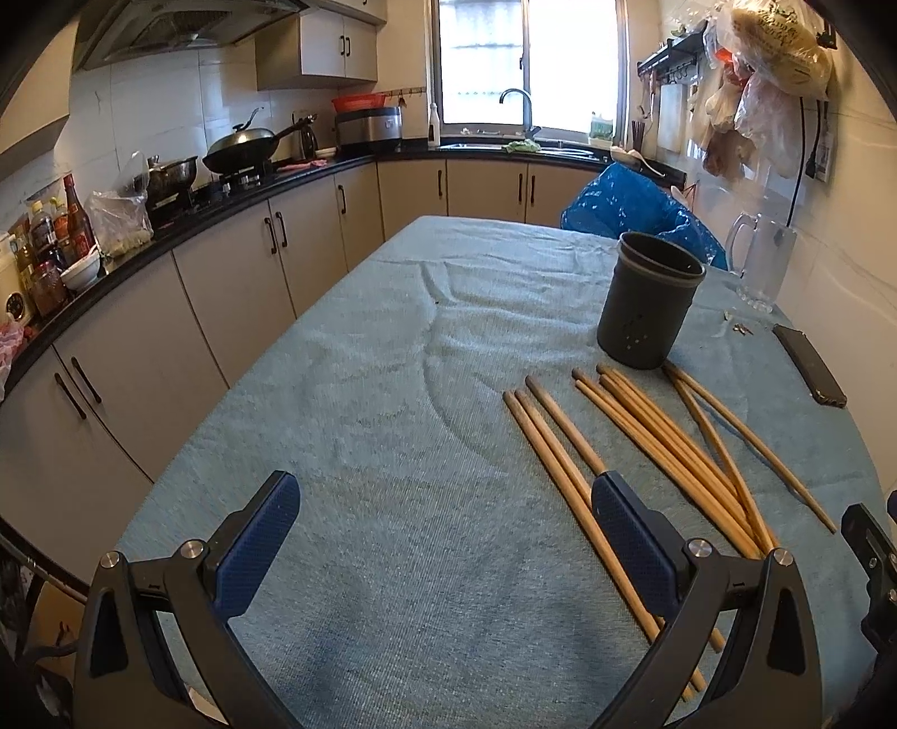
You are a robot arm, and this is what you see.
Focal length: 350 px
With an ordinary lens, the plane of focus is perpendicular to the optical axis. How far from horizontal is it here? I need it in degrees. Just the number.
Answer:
50
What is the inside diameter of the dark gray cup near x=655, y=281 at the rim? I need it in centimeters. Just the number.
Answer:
7
